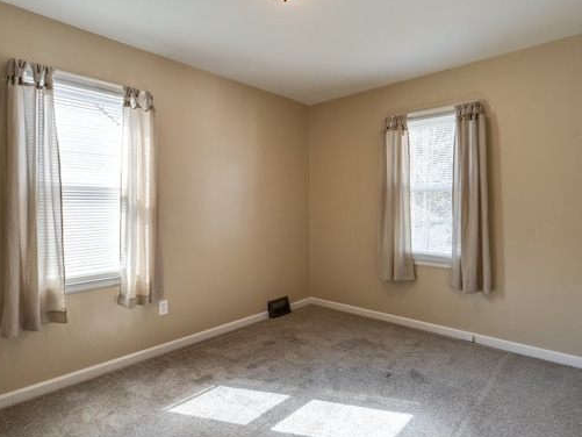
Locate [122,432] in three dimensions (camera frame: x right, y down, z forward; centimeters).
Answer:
(-95, 121, 204)

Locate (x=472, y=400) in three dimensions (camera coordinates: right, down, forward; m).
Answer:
(1.20, 1.20, 2.28)

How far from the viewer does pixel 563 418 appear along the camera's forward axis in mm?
2050

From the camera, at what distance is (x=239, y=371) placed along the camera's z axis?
275 cm

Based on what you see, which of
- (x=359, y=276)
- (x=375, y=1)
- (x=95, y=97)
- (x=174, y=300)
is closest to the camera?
(x=375, y=1)

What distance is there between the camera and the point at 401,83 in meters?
3.63

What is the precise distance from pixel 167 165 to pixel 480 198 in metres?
2.80

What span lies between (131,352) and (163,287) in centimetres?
56

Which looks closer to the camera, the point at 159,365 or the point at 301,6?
the point at 301,6

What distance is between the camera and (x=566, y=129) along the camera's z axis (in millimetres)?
2633

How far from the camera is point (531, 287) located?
9.40ft

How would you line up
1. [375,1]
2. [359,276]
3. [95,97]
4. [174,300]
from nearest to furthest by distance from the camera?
[375,1] → [95,97] → [174,300] → [359,276]

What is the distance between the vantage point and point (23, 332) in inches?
94.3

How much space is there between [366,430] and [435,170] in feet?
8.01

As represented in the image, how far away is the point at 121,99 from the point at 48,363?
2002 millimetres

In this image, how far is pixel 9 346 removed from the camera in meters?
2.35

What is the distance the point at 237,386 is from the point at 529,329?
245 cm

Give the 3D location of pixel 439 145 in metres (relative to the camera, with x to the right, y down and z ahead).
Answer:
(1.49, -0.73, 3.36)

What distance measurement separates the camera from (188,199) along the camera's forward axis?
3285mm

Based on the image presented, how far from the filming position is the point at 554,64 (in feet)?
8.75

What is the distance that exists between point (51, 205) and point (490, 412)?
3146 mm

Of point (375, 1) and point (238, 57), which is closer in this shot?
point (375, 1)

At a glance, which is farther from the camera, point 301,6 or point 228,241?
point 228,241
